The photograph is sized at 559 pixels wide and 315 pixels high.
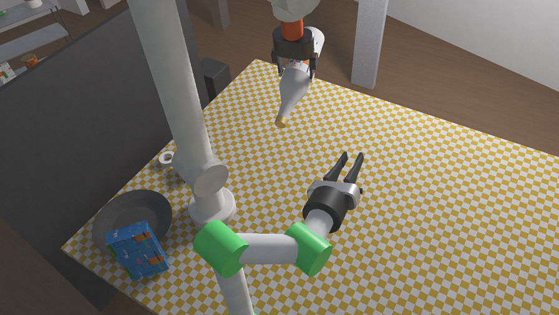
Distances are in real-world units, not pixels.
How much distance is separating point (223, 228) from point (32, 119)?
99.2 cm

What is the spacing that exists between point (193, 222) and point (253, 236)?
0.583m

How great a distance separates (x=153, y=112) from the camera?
5.700 ft

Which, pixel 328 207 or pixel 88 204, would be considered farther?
pixel 88 204

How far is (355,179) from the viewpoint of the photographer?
0.766 m

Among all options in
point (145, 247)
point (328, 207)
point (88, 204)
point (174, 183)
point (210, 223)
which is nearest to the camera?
point (210, 223)

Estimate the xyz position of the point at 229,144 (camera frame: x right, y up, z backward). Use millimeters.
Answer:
(-167, 45, -1348)

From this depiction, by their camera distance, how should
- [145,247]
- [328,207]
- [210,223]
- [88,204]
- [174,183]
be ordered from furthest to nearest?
[88,204] → [174,183] → [145,247] → [328,207] → [210,223]

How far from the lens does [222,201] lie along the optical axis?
1.124 metres

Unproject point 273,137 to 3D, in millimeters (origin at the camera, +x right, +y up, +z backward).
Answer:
(-20, 68, -1358)

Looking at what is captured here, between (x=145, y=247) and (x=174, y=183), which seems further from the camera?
(x=174, y=183)

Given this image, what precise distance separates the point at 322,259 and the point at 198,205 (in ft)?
1.858

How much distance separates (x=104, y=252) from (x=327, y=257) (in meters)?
0.704

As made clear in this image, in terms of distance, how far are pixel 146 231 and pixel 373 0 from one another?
6.674 feet

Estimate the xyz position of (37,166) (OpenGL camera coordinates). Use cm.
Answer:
(-80.3, -3.0, -134.7)

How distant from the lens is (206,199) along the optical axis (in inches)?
42.04

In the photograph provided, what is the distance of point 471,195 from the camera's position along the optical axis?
1165 mm

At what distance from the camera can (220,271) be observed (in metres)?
0.568

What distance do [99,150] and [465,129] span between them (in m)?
1.324

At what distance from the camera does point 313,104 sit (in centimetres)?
145.6

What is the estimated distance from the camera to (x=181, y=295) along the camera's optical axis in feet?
3.329

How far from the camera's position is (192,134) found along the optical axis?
89.2cm
